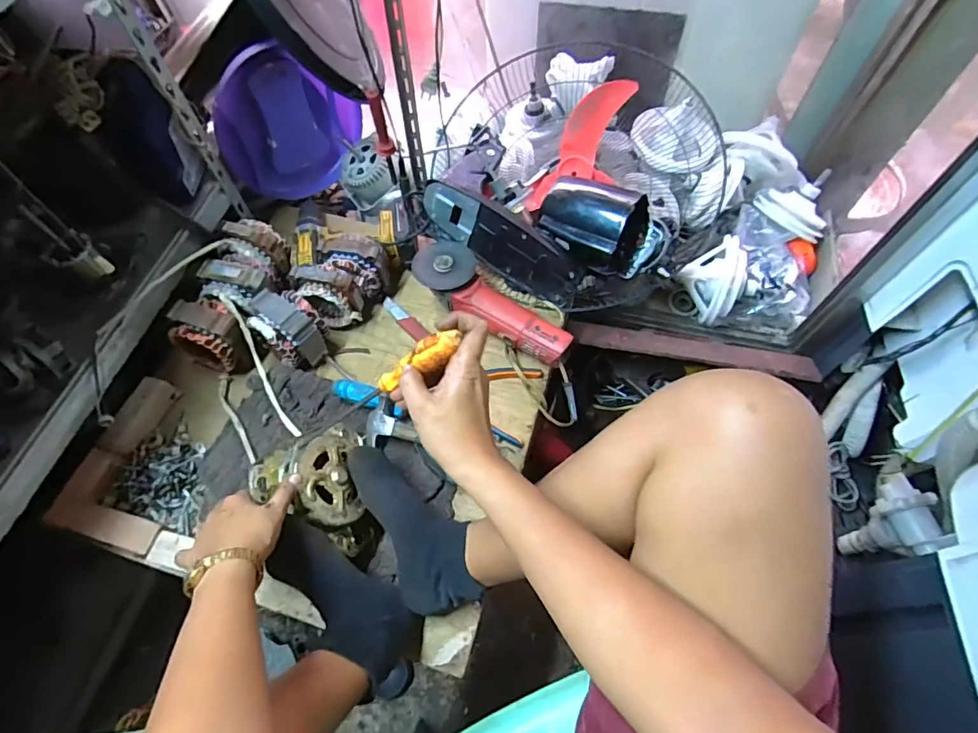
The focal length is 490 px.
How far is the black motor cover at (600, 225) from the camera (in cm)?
78.3
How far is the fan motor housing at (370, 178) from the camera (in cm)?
100.9
